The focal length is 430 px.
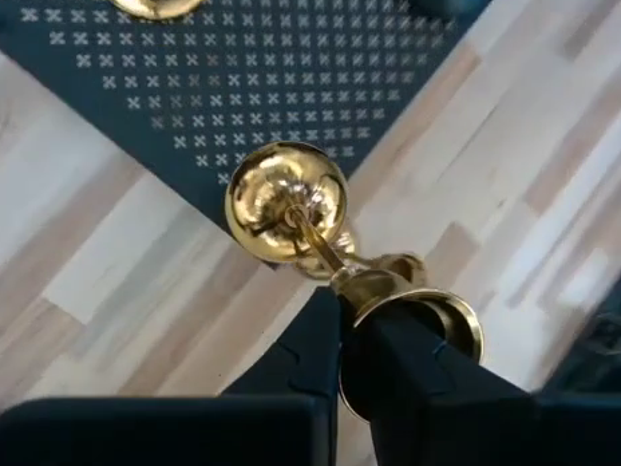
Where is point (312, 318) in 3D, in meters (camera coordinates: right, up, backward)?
(0.000, -0.017, -0.085)

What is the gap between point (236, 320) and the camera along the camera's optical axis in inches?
15.97

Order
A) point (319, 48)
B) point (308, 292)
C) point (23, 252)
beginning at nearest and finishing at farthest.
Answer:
point (319, 48) → point (23, 252) → point (308, 292)

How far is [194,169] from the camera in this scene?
249 mm

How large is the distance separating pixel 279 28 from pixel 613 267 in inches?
20.78

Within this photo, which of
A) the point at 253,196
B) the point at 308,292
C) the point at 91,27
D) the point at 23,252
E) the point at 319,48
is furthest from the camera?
the point at 308,292

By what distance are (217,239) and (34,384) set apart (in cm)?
19.4

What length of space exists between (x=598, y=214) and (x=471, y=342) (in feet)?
1.80

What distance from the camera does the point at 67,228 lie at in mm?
359

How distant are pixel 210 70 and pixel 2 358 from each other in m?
0.30

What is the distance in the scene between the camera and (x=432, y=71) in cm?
29.3

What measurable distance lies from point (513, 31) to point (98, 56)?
437 millimetres

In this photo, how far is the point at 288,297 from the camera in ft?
1.38

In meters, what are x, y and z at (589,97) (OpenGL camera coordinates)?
(0.335, 0.163, -0.517)

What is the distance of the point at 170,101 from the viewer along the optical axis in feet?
0.80

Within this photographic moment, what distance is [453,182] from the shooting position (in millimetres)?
468

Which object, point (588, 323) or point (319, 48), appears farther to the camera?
point (588, 323)

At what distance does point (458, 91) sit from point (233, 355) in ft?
1.17

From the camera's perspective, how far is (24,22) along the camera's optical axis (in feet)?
0.72

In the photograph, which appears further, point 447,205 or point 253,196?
point 447,205

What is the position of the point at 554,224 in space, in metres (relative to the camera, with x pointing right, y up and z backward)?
(0.292, 0.010, -0.515)

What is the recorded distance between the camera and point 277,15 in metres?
0.26
